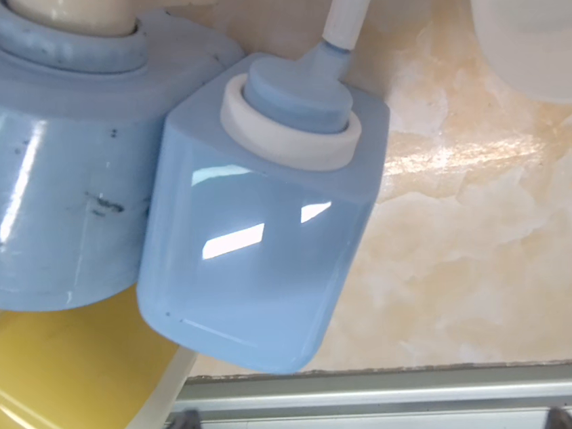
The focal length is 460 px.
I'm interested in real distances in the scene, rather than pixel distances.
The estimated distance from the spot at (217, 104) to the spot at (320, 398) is 18.3 centimetres.
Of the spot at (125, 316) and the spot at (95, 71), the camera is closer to the spot at (95, 71).
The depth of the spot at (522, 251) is 18.0 centimetres.
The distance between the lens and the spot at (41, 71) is 10.8 centimetres.
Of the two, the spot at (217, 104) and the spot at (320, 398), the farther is the spot at (320, 398).
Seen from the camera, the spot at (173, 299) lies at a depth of 12.6 centimetres.
